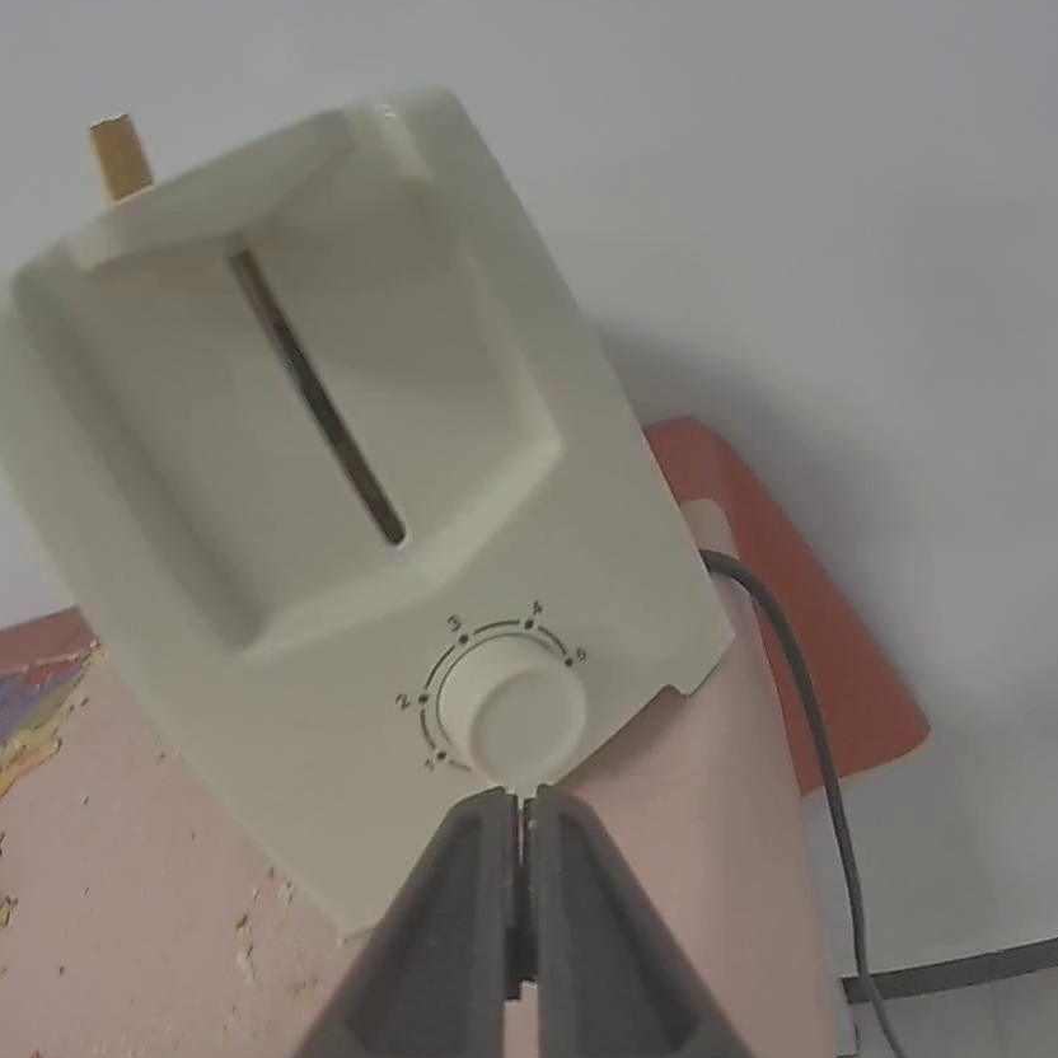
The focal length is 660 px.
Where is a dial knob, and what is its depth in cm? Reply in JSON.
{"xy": [506, 701], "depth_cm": 12.9}
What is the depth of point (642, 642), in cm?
15.6
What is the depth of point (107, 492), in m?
0.107
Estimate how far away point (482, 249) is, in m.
0.133
